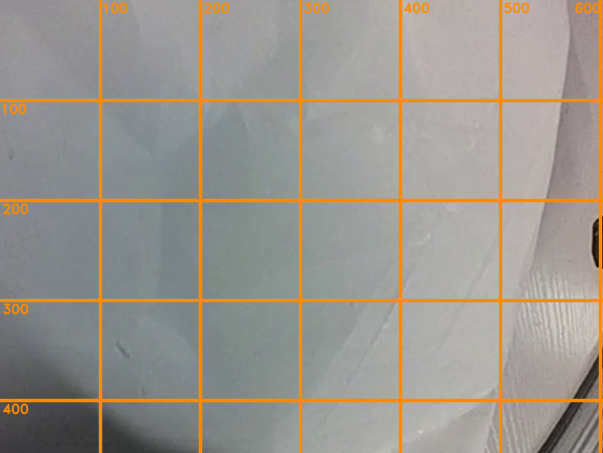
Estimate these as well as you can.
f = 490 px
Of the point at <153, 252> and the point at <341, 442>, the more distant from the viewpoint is the point at <341, 442>.
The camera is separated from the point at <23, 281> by 72mm.
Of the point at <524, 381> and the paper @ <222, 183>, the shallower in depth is the paper @ <222, 183>.
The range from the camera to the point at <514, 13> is 150mm.
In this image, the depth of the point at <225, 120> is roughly 91mm.
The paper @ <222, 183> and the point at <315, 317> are 38mm apart.
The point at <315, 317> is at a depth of 110mm.
